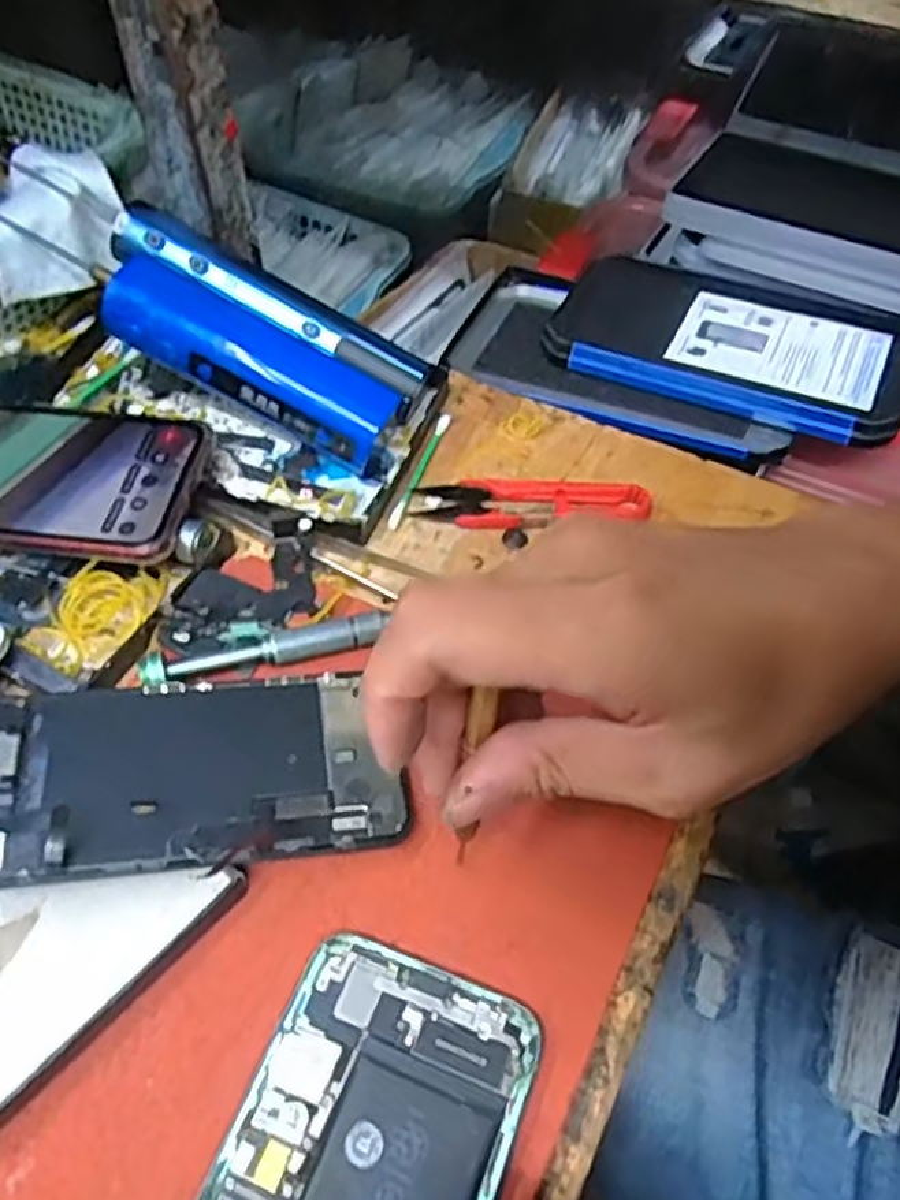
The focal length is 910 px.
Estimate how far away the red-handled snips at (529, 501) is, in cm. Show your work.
Endpoints: (409, 504), (652, 504)
True span ~ 10.6 cm
Apparent span = 652 - 409 = 243 px
Distance = focal length * true span / apparent span = 910 * 10.6 / 243 = 39.7 cm
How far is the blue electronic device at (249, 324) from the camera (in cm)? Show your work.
Endpoints: (112, 228), (428, 409)
True span ~ 16.4 cm
Apparent span = sqrt((428 - 112)**2 + (409 - 228)**2) = 364 px
Distance = focal length * true span / apparent span = 910 * 16.4 / 364 = 41.0 cm
